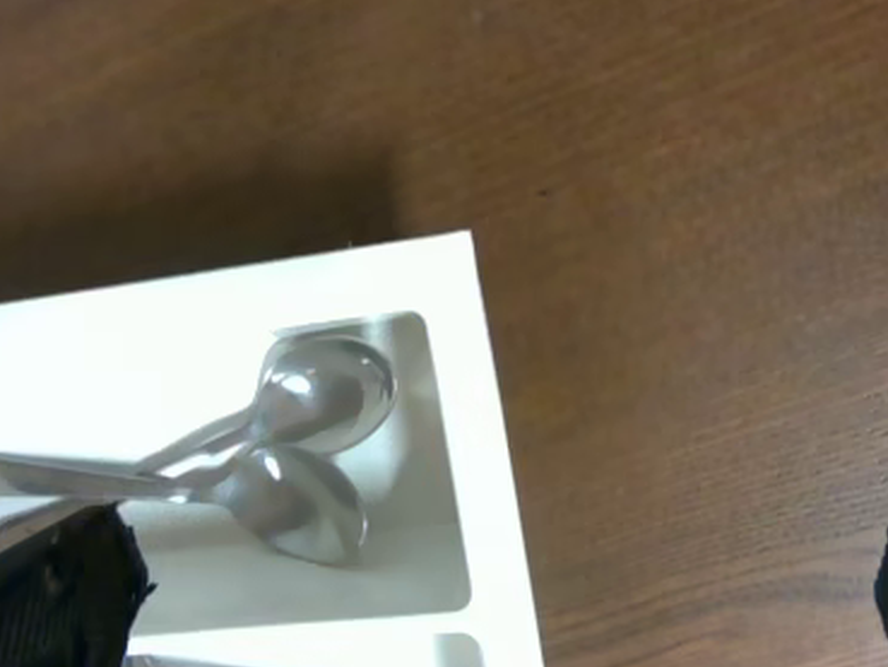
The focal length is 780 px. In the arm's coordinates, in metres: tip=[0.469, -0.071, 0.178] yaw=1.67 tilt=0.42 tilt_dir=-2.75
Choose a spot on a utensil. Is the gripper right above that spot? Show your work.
Utensil: at (323, 400)
Going straight down, the gripper lands at: (571, 348)
Gap right in the picture ≈ -0.084 m
Gap up in the picture ≈ -0.018 m
Picture right, in the arm's axes = (cos(yaw), sin(yaw)) = (cos(1.67), sin(1.67)) = (-0.099, 0.995)
Picture up, in the arm's axes = (-sin(yaw), cos(yaw)) = (-0.995, -0.099)
Move = gap right * picture right + gap up * picture up = -0.084 * (-0.099, 0.995) + (-0.018) * (-0.995, -0.099) = (0.026, -0.082) m
Target = tip + move = (0.469, -0.071) + (0.026, -0.082) = (0.495, -0.153) m
Length of the move = sqrt(0.026^2 + (-0.082)^2) = 0.086 m
Lined up (within 0.02 m)? 0.086 >= 0.02, so no
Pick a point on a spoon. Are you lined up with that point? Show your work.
Spoon: at (285, 492)
Going straight down, the gripper lands at: (571, 348)
Gap right in the picture ≈ -0.100 m
Gap up in the picture ≈ -0.051 m
Picture right, in the arm's axes = (cos(yaw), sin(yaw)) = (cos(1.67), sin(1.67)) = (-0.099, 0.995)
Picture up, in the arm's axes = (-sin(yaw), cos(yaw)) = (-0.995, -0.099)
Move = gap right * picture right + gap up * picture up = -0.100 * (-0.099, 0.995) + (-0.051) * (-0.995, -0.099) = (0.061, -0.094) m
Target = tip + move = (0.469, -0.071) + (0.061, -0.094) = (0.530, -0.165) m
Length of the move = sqrt(0.061^2 + (-0.094)^2) = 0.112 m
Lined up (within 0.02 m)? 0.112 >= 0.02, so no
